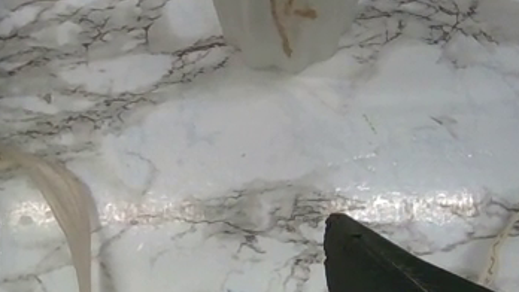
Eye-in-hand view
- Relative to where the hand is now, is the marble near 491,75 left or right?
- right
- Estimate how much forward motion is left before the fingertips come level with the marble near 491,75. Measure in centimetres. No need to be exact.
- ~17cm
